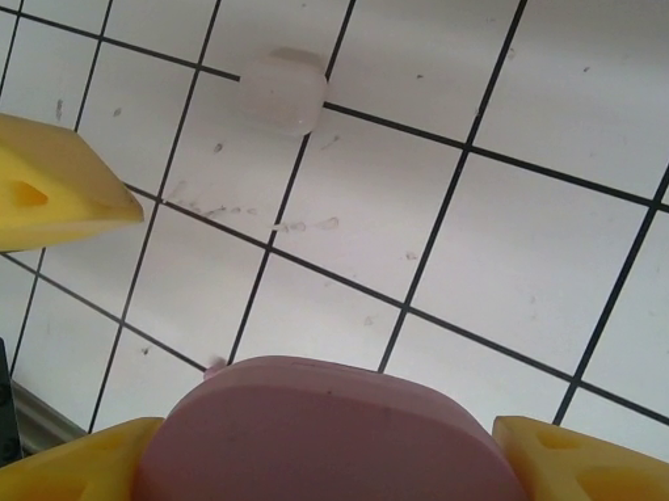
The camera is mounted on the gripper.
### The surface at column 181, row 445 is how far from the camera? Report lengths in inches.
2.8 inches

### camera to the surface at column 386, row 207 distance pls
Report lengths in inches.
12.5 inches

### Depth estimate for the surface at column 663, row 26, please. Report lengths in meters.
0.265 meters

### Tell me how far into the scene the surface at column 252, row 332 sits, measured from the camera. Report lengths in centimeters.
35.1 centimeters

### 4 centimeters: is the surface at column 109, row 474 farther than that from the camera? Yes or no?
Yes

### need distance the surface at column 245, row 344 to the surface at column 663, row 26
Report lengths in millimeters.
300 millimeters

